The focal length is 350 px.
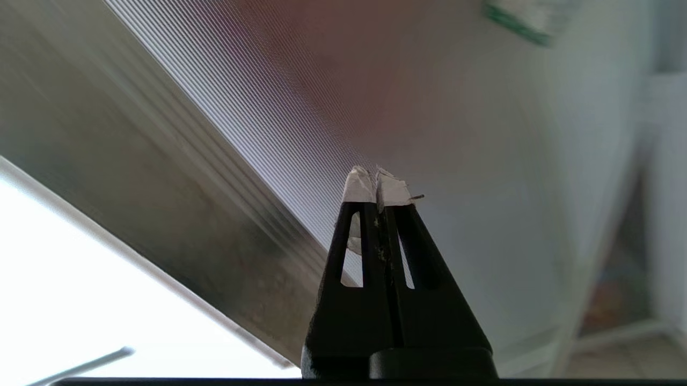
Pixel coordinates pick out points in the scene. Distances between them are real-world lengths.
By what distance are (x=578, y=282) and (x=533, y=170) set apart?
15.52 inches

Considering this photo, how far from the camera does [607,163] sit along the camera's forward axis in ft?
1.94

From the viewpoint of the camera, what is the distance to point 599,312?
2.917ft

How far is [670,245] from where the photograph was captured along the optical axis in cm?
70.4

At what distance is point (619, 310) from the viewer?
86.6 cm

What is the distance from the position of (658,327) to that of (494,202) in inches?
28.16

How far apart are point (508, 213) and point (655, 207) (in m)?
0.27

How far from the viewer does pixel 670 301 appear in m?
0.83

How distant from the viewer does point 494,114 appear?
545 mm

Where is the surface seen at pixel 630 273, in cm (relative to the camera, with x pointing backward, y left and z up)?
(-77.3, -64.7, -17.0)

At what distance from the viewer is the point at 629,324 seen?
91.8 cm

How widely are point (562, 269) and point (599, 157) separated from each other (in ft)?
1.02

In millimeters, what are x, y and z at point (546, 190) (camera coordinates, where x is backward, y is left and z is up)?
(-637, -374, 15)

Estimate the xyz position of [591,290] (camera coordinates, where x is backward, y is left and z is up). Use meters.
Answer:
(-0.830, -0.597, -0.224)

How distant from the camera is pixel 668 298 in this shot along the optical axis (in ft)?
2.71

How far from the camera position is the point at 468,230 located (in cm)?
67.0
